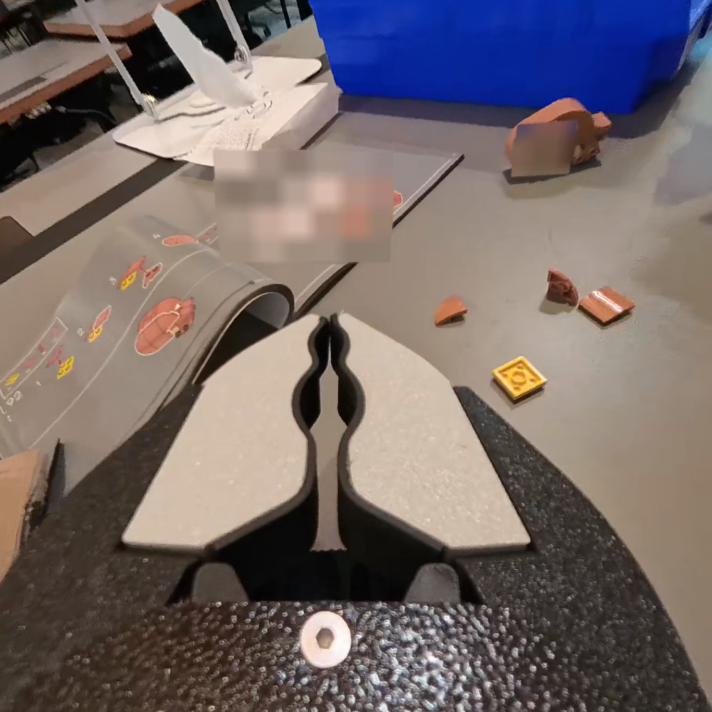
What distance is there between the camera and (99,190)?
0.397m

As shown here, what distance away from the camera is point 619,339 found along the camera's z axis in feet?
0.649

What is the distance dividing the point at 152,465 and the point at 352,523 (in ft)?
0.121

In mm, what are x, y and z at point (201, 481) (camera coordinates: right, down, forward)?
(-27, 21, 71)

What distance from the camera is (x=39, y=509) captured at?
0.179 metres

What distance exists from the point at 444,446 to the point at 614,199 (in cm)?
24.6

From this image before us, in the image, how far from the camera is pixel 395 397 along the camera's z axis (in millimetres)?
93

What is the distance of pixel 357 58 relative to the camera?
14.92 inches

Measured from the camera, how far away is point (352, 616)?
0.051 meters

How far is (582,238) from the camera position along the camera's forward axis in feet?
0.790

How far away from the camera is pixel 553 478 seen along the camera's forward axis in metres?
0.077

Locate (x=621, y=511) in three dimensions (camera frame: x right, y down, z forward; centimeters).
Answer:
(9.3, 5.5, 15.5)

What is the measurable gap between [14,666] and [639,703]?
7.2cm

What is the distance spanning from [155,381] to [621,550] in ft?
0.646

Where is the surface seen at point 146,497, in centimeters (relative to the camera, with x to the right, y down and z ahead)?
(-3.5, 2.3, 6.8)

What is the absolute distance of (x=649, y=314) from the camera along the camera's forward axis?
0.204 m
